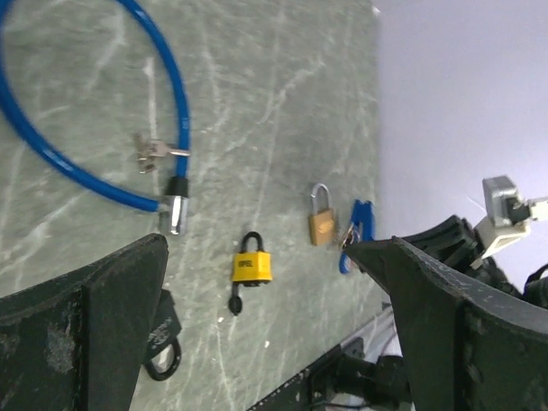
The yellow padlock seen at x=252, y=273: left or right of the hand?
Left.
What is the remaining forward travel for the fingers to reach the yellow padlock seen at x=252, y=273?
Around 14.5 centimeters.
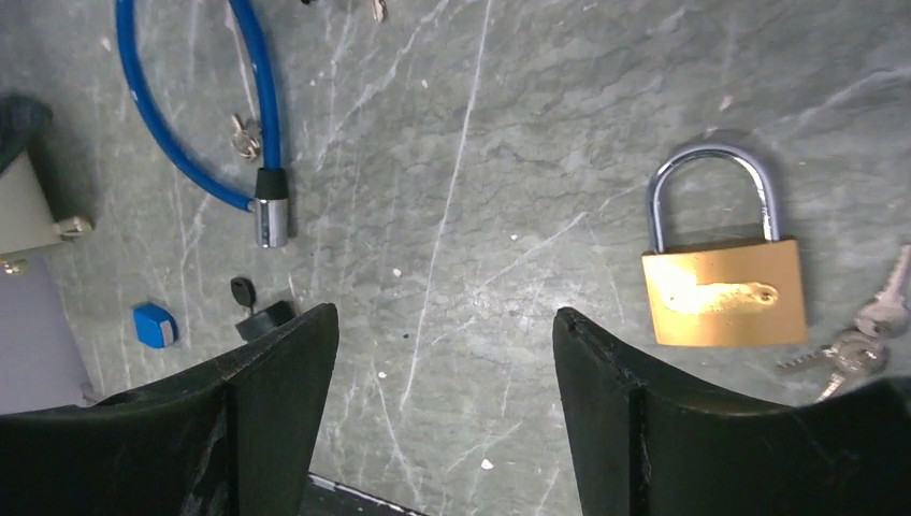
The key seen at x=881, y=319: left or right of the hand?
Right.
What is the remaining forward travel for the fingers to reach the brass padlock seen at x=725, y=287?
Around 5.0 centimeters.
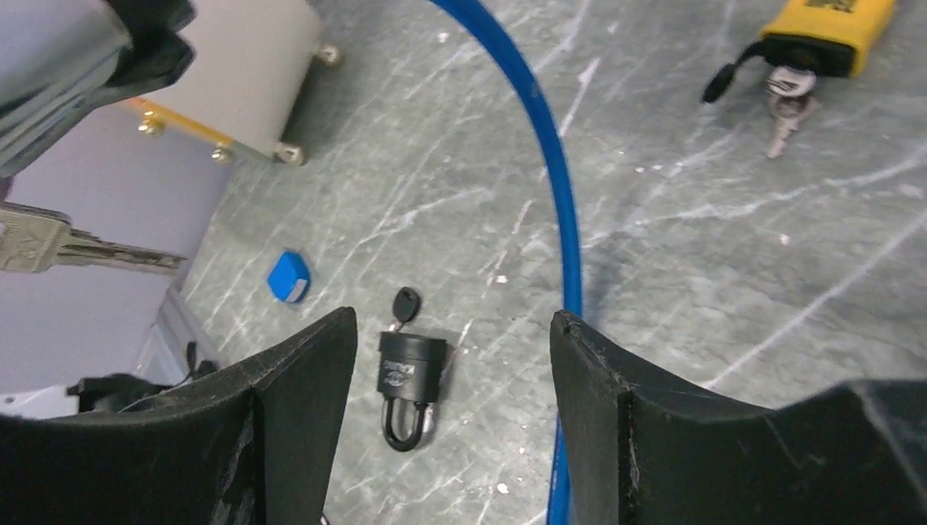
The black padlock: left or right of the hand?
Left.
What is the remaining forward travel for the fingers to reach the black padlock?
Around 9.2 centimeters.
